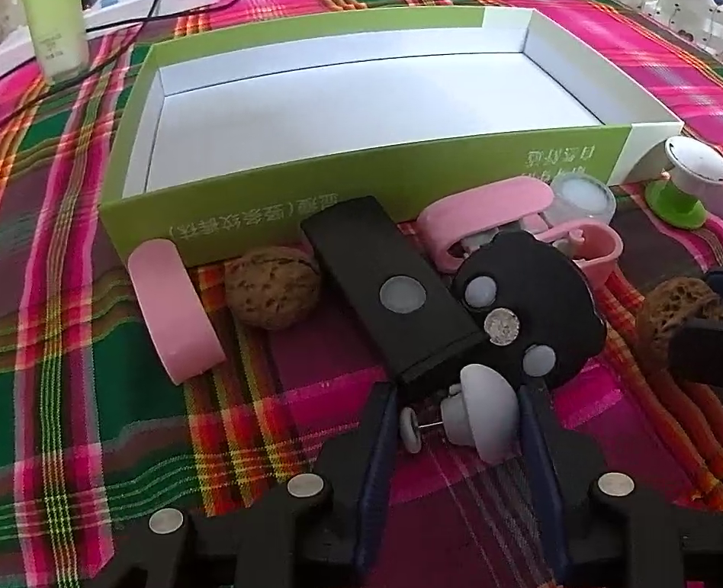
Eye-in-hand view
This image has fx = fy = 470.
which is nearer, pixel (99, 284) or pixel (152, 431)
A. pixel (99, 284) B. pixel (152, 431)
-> B
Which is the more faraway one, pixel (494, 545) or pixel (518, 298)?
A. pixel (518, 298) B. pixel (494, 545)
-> A
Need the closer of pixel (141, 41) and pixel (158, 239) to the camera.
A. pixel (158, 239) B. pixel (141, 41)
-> A
